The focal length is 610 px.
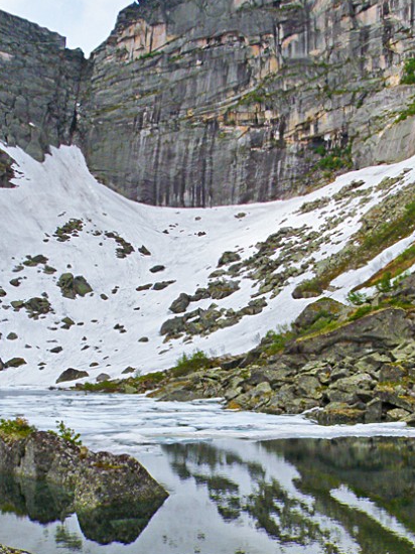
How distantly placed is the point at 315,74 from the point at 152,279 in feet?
114

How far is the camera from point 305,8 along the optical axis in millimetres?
81300

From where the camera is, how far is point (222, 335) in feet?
123

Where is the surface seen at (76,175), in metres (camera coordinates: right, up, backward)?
(-16.44, 12.46, -82.54)

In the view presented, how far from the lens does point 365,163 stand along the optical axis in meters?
63.3

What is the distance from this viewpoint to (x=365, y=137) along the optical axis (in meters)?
65.7

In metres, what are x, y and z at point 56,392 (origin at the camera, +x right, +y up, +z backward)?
(-8.78, -6.81, -36.33)

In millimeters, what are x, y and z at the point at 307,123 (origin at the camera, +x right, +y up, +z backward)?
(11784, 17580, -73711)

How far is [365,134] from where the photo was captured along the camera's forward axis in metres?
66.2

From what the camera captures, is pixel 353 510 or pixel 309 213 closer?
pixel 353 510

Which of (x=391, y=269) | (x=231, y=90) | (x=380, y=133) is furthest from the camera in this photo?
(x=231, y=90)

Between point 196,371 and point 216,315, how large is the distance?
9.67 meters

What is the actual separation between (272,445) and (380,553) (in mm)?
8311

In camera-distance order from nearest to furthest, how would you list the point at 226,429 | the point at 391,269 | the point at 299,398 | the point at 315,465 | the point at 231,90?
1. the point at 315,465
2. the point at 226,429
3. the point at 299,398
4. the point at 391,269
5. the point at 231,90

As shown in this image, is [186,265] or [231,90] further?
[231,90]

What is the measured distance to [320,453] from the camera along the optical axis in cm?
1310

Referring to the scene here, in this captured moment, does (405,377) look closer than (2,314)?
Yes

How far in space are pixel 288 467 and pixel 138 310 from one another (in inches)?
1601

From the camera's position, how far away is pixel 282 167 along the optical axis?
7466cm

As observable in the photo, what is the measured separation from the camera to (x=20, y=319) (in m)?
52.2

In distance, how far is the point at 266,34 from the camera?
3221 inches

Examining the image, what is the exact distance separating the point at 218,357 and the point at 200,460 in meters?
21.0

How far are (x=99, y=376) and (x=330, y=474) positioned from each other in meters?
29.9
